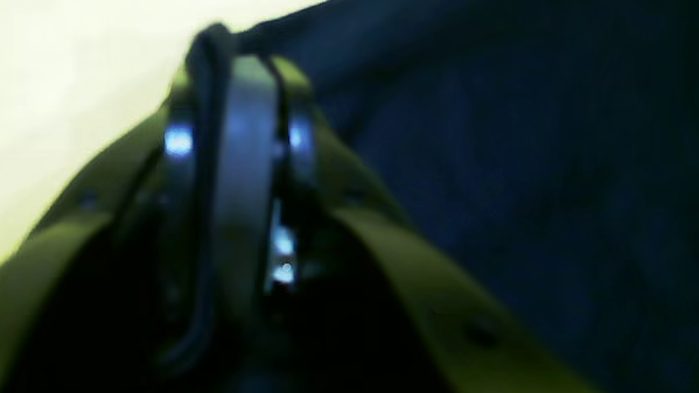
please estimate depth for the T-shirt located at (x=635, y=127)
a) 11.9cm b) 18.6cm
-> b
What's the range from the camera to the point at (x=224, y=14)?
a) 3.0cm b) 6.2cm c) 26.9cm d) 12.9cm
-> d
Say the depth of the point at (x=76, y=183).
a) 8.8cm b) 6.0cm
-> a
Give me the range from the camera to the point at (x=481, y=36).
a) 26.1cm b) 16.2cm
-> b
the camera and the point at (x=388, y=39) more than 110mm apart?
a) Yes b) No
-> a
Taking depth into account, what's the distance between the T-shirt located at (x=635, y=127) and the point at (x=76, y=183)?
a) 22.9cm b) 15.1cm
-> b
